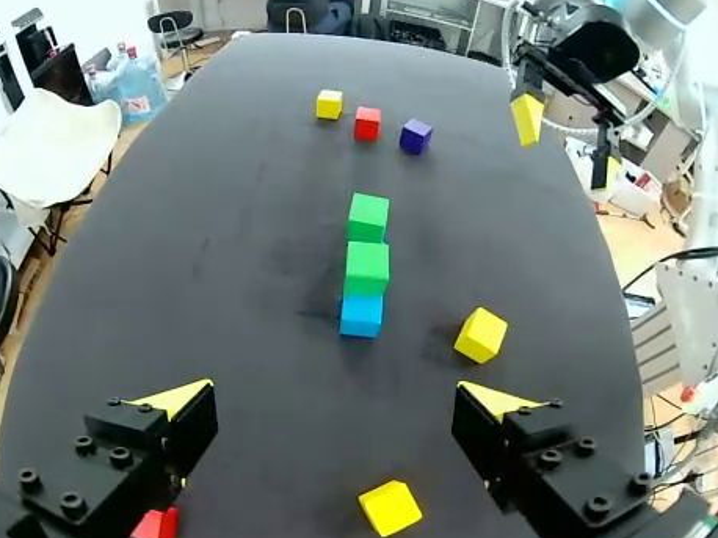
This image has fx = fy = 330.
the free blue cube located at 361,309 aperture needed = 31 mm
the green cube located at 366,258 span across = 30 mm
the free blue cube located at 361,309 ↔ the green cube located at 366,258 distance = 40 mm
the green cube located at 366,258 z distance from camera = 236 mm
